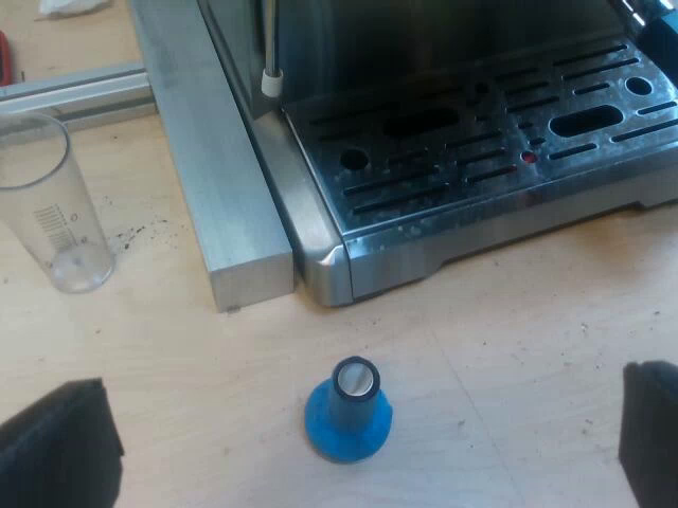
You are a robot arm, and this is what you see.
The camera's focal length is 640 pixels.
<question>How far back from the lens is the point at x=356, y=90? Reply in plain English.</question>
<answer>Roughly 44.6 centimeters.</answer>
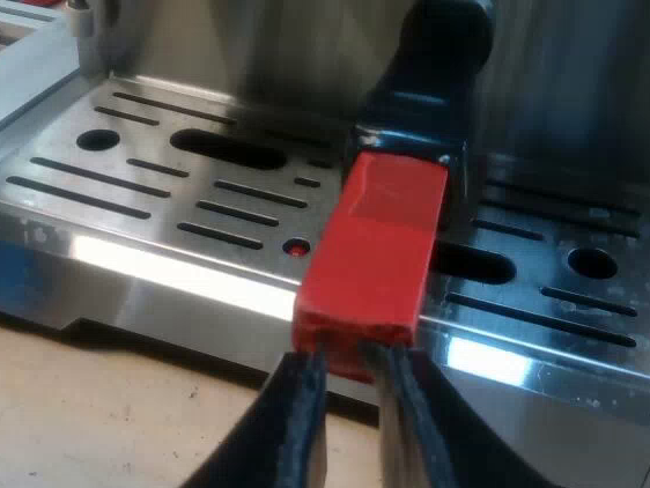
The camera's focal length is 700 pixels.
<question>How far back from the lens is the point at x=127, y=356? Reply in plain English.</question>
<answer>Roughly 30.4 centimeters.</answer>
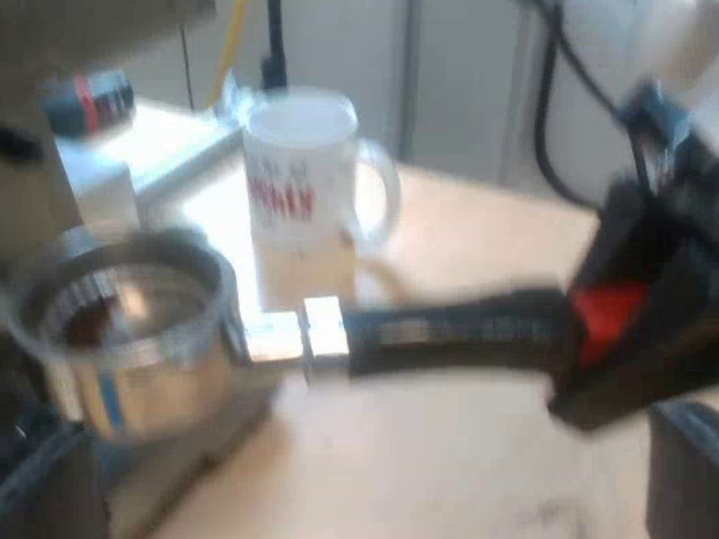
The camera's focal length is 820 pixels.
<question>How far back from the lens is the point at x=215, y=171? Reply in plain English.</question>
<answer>Roughly 69.8 centimeters.</answer>
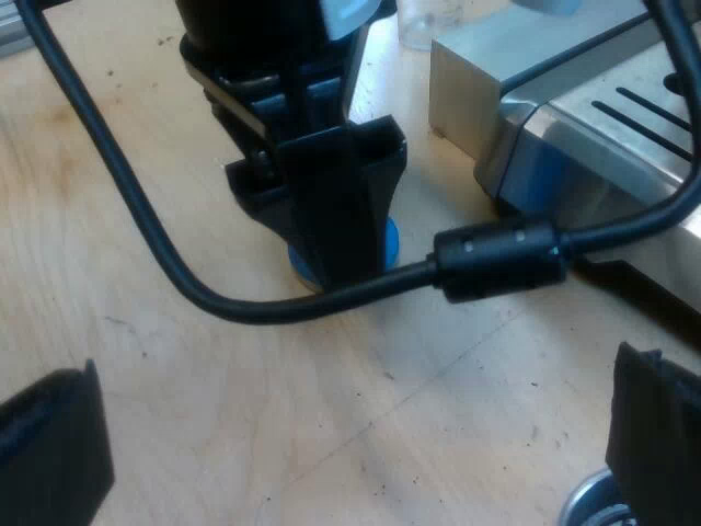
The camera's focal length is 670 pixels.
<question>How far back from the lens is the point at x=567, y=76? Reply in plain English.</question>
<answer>Roughly 30.4 centimeters.</answer>
